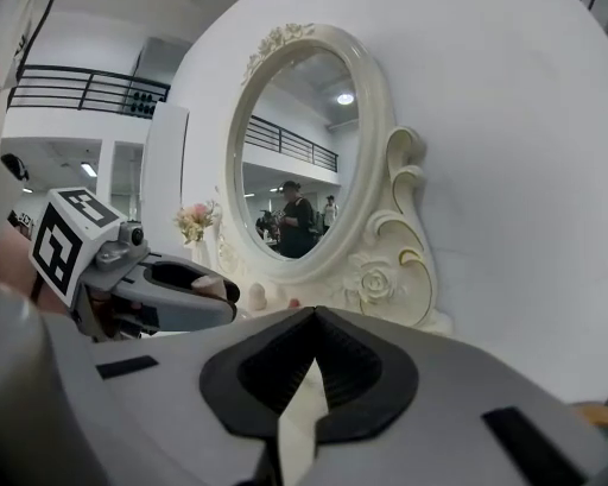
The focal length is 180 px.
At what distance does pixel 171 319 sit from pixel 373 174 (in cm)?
29.5

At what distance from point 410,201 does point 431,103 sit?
0.16 metres

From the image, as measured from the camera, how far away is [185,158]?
1045mm

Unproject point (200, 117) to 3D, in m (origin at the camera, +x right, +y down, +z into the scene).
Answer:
(-0.646, -0.737, 0.846)

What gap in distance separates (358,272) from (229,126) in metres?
0.60

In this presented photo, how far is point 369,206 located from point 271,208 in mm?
299

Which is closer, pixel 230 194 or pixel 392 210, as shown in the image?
pixel 392 210

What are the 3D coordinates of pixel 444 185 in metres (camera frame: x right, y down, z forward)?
(0.197, -0.075, 0.200)

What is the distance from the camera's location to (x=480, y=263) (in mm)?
183

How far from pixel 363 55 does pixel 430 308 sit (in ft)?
1.50

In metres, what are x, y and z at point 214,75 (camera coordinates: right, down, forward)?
(-0.536, -0.931, 0.707)

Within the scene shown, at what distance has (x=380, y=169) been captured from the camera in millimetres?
242

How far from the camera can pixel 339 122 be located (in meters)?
0.32

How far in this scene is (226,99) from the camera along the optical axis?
59.2 cm

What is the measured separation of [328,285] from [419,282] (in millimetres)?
169

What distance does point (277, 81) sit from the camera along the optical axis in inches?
16.45

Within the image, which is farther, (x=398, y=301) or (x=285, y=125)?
(x=285, y=125)

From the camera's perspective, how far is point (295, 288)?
0.41 meters

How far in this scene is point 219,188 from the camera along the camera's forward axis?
58.1cm

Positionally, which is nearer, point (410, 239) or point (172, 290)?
point (172, 290)

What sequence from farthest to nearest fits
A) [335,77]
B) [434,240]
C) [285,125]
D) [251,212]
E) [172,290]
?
1. [251,212]
2. [285,125]
3. [335,77]
4. [434,240]
5. [172,290]

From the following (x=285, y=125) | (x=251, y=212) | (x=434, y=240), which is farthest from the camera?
(x=251, y=212)

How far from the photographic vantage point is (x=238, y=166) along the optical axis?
56.0 cm
